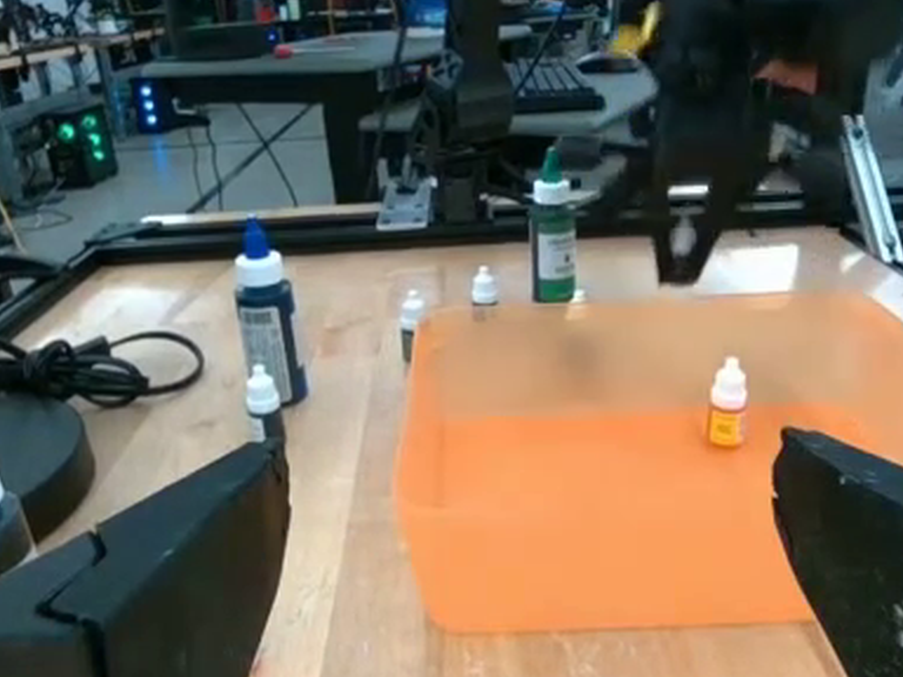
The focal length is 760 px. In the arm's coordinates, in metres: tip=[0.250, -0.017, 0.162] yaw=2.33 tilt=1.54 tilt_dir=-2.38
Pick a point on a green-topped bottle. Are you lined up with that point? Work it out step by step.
Green-topped bottle: at (553, 236)
Going straight down, the gripper lands: below the picture
Offset right in the picture: about 0.053 m
Offset up in the picture: about 0.419 m
Picture right, in the arm's axes = (cos(yaw), sin(yaw)) = (cos(2.33), sin(2.33)) = (-0.688, 0.725)
Picture up, in the arm's axes = (-sin(yaw), cos(yaw)) = (-0.725, -0.688)
Move = offset right * picture right + offset up * picture up = 0.053 * (-0.688, 0.725) + 0.419 * (-0.725, -0.688) = (-0.340, -0.250) m
Target = tip + move = (0.250, -0.017) + (-0.340, -0.250) = (-0.090, -0.267) m
Length of the move = sqrt((-0.340)^2 + (-0.250)^2) = 0.422 m
Lined up (within 0.02 m)? 0.422 >= 0.02, so no
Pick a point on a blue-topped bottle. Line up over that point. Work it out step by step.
Blue-topped bottle: at (262, 313)
Going straight down, the gripper lands: below the picture
Offset right in the picture: about -0.130 m
Offset up in the picture: about 0.322 m
Picture right, in the arm's axes = (cos(yaw), sin(yaw)) = (cos(2.33), sin(2.33)) = (-0.688, 0.725)
Picture up, in the arm's axes = (-sin(yaw), cos(yaw)) = (-0.725, -0.688)
Move = offset right * picture right + offset up * picture up = -0.130 * (-0.688, 0.725) + 0.322 * (-0.725, -0.688) = (-0.144, -0.316) m
Target = tip + move = (0.250, -0.017) + (-0.144, -0.316) = (0.106, -0.333) m
Length of the move = sqrt((-0.144)^2 + (-0.316)^2) = 0.347 m
Lined up already (within 0.02 m)? 0.347 >= 0.02, so no
